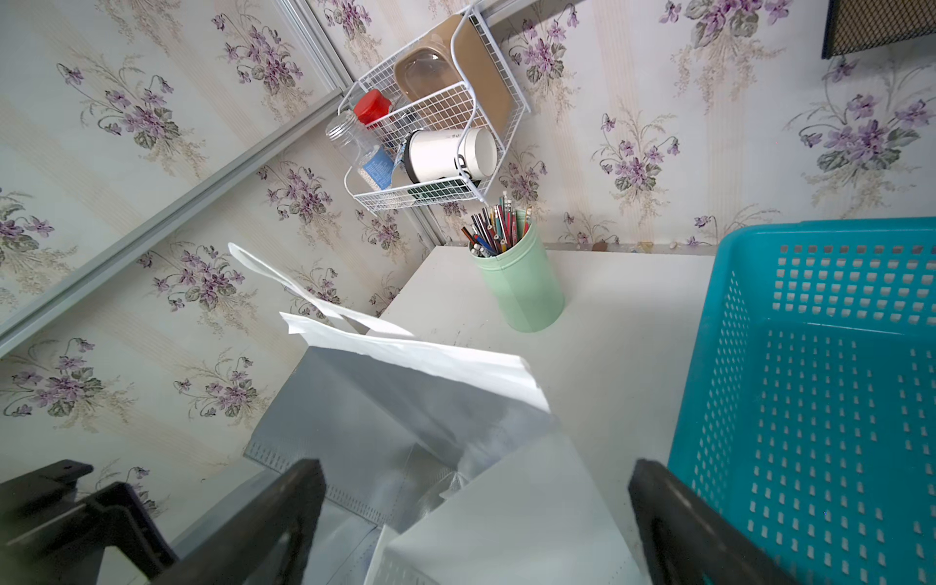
(1) What's the horizontal offset of the pale green cup from the tool tip in this view? A rough figure will do.
Solution: 6 cm right
(2) you're the gripper. is the turquoise basket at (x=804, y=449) less than 10 cm from your fingertips?
Solution: Nope
(3) If the end effector travels 63 cm straight along where it's pointed, does it stop short of the pale green cup?
Solution: Nope
